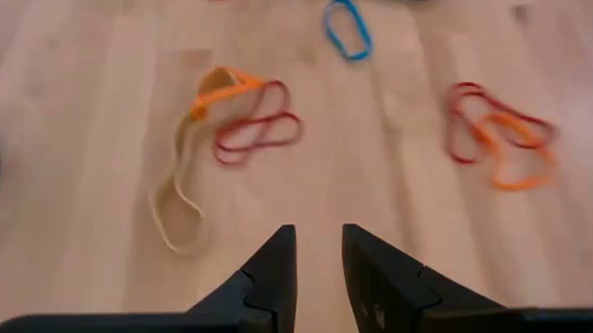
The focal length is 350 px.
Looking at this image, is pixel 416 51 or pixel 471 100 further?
pixel 416 51

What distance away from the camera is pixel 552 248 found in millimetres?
229

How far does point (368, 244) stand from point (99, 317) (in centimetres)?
6.7

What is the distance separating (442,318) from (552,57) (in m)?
0.337

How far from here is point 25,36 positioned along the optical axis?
12.39 inches

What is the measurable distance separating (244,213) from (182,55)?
159 mm

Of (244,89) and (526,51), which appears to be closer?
(244,89)

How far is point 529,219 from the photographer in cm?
23.8

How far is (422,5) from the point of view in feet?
1.082

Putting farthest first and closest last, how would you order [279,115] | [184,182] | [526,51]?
[526,51]
[279,115]
[184,182]

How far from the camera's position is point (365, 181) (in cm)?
25.1

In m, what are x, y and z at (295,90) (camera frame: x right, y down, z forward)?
(-0.001, -0.062, 0.287)

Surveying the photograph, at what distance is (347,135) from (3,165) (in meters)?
0.266

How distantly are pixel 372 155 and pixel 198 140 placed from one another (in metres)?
0.133

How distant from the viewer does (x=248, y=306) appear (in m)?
0.058

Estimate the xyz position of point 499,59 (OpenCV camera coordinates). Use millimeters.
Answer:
(174, -92, 301)

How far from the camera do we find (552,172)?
0.254 meters

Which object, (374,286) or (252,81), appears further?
(252,81)

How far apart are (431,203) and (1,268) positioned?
0.975 ft

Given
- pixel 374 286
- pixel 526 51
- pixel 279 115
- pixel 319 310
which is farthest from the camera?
pixel 526 51

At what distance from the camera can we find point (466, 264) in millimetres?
225

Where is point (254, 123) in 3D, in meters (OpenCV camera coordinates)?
(-0.033, -0.033, 0.272)

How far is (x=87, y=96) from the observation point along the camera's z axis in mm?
285
